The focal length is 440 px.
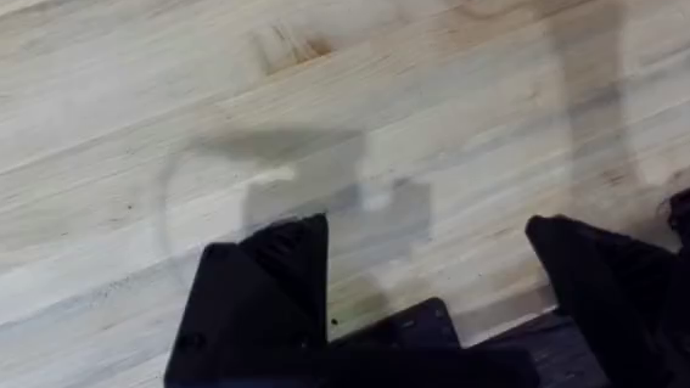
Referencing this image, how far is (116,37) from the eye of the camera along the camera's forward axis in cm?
42.8

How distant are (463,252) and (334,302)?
15.4 cm

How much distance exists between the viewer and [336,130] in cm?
46.8

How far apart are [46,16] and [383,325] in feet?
1.514

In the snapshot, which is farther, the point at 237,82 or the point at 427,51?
the point at 427,51

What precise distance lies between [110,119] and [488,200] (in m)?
0.407

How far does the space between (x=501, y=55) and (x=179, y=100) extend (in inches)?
13.65

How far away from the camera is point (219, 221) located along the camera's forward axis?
1.494ft

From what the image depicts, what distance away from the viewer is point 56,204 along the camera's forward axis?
1.408 feet

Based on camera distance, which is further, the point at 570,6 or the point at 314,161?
the point at 570,6

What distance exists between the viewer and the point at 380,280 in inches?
19.17

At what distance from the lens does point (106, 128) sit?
43.2 cm

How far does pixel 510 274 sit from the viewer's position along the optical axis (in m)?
0.510

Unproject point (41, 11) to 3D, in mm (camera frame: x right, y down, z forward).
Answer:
(-292, -176, 416)

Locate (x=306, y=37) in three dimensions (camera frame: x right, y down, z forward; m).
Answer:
(-0.040, -0.162, 0.457)

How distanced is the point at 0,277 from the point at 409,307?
16.53 inches

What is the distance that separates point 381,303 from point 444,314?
70mm

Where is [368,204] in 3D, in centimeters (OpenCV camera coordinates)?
(2.5, 1.2, 47.9)

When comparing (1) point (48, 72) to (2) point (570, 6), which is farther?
(2) point (570, 6)

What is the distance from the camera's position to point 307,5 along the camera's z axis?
45.5cm

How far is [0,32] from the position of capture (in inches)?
16.18
